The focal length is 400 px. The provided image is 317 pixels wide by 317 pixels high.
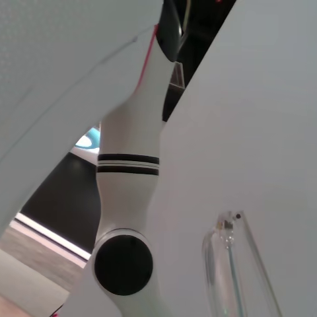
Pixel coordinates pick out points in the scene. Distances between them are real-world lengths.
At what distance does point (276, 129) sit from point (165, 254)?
29.8 centimetres

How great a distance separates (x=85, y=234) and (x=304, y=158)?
4.547m

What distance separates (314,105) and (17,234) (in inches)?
208.97

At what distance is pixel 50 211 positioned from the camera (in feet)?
16.900

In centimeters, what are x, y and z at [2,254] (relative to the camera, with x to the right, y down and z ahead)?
(-180.3, 111.0, 457.9)

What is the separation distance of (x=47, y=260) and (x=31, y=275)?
27.76 inches

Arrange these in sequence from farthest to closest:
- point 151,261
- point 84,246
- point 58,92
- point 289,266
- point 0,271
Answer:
point 84,246 > point 0,271 > point 289,266 > point 151,261 > point 58,92

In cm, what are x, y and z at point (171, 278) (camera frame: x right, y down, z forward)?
(2.2, 20.8, 69.7)

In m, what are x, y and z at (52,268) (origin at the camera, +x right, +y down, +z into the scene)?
(-1.330, 1.380, 4.988)

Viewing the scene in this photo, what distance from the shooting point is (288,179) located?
0.706 m

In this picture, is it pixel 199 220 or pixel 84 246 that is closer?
pixel 199 220

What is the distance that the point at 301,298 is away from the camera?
0.655m

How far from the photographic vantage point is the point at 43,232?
5.117 meters

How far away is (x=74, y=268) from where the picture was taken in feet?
17.183

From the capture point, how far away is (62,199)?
514.5cm

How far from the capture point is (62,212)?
511.3 cm

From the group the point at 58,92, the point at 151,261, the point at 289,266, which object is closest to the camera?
the point at 58,92

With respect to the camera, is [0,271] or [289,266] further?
[0,271]

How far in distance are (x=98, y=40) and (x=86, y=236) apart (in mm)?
4927

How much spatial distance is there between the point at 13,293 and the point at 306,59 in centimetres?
372.2

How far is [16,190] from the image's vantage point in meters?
0.257

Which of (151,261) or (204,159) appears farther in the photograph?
(204,159)

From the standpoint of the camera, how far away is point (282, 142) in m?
0.721
